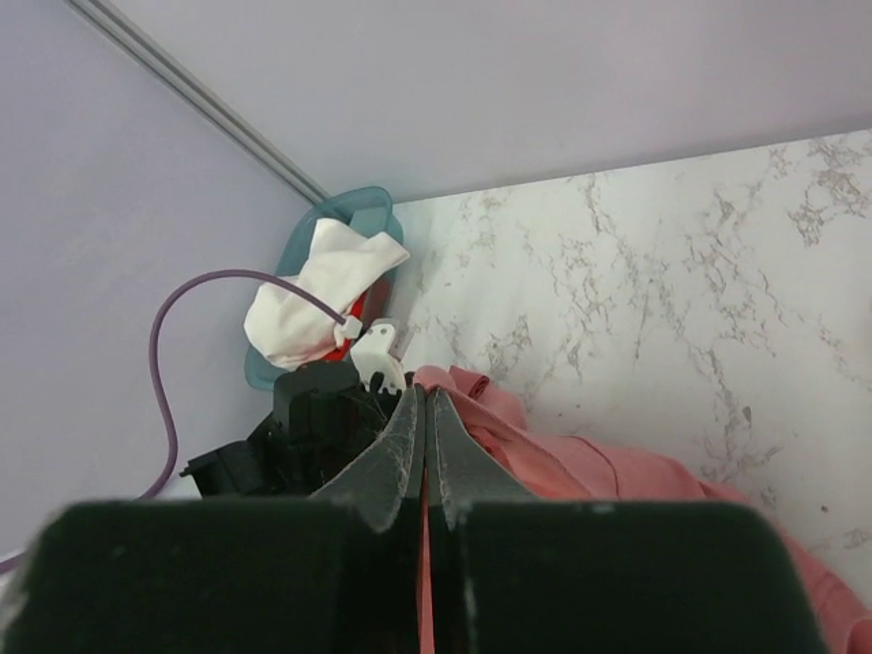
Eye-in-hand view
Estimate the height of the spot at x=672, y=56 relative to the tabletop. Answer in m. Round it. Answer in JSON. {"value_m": 0.14}
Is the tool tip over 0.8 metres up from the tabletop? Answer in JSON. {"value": false}
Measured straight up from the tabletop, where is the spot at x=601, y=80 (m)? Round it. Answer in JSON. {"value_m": 0.14}
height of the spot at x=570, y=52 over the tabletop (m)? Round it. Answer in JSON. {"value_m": 0.19}
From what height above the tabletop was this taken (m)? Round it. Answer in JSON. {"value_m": 0.54}
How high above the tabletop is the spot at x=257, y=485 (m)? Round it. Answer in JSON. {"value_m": 0.27}
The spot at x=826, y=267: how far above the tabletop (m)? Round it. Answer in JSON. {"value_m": 0.00}
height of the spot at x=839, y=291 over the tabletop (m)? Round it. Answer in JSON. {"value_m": 0.00}
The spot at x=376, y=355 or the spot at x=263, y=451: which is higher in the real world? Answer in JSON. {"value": "spot at x=263, y=451"}
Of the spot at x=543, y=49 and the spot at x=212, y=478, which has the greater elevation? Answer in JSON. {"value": "spot at x=212, y=478"}
